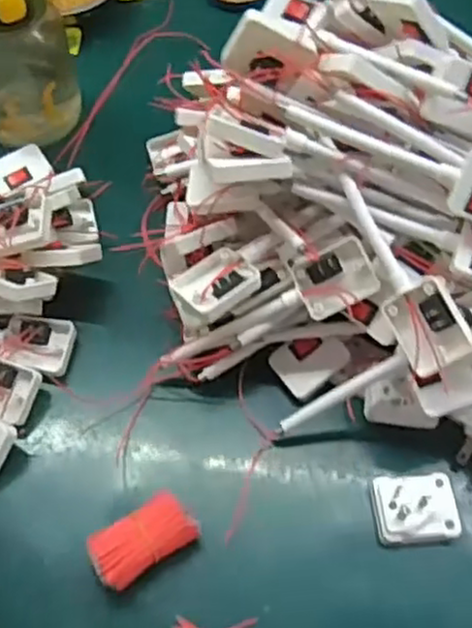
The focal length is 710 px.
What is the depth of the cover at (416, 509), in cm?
43.0
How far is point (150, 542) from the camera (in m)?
0.399
